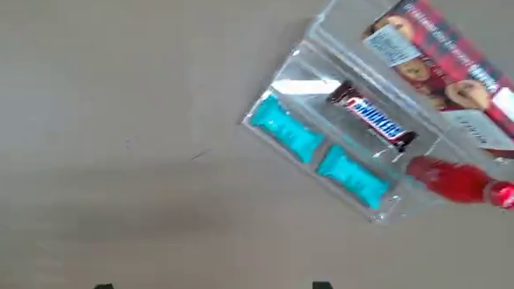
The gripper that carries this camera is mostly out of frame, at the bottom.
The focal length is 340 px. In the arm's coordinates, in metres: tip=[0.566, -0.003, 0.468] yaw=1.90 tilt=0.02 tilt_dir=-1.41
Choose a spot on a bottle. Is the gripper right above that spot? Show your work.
Bottle: at (462, 183)
Where the gripper would land: (237, 167)
Error right in the picture ≈ 0.276 m
Error up in the picture ≈ 0.001 m
Picture right, in the arm's axes = (cos(yaw), sin(yaw)) = (cos(1.90), sin(1.90)) = (-0.323, 0.946)
Picture up, in the arm's axes = (-sin(yaw), cos(yaw)) = (-0.946, -0.323)
Move = error right * picture right + error up * picture up = 0.276 * (-0.323, 0.946) + 0.001 * (-0.946, -0.323) = (-0.090, 0.261) m
New position = tip + move = (0.566, -0.003) + (-0.090, 0.261) = (0.476, 0.258) m
Length of the move = sqrt((-0.090)^2 + 0.261^2) = 0.276 m
Lined up (within 0.02 m)? 0.276 >= 0.02, so no
